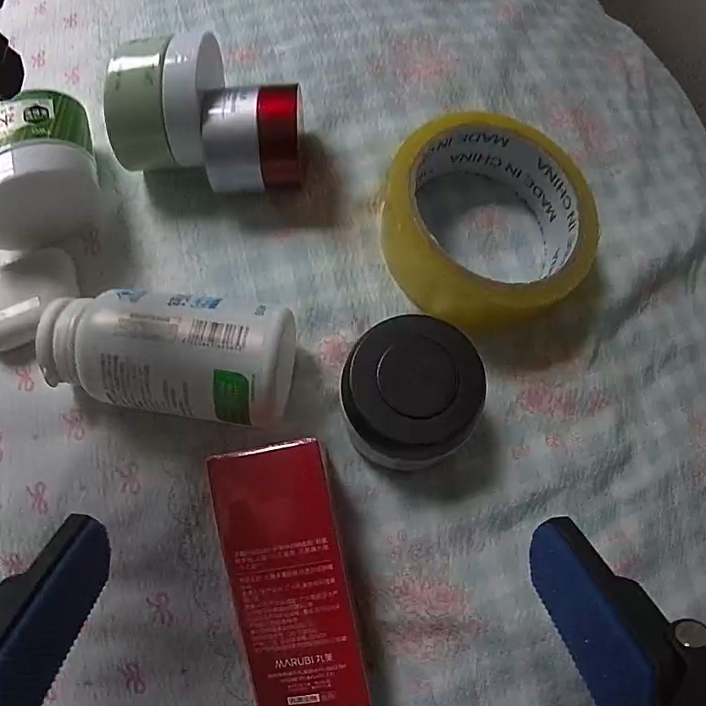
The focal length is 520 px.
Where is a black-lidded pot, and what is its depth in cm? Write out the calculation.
Position in the image: (411, 388)
Edges: (413, 314), (413, 469)
Apparent size = 469 − 314 = 155 px
Real size ≈ 5.7 cm
Distance from the camera = focal length × real size / apparent size = 520 × 5.7 / 155 = 19.1 cm
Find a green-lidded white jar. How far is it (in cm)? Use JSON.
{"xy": [30, 178], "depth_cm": 18.5}
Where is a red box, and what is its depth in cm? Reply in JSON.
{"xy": [270, 495], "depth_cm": 17.6}
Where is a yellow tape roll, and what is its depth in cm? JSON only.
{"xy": [496, 147], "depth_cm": 21.9}
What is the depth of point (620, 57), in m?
0.26
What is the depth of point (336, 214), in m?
0.24
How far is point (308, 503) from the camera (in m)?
0.17
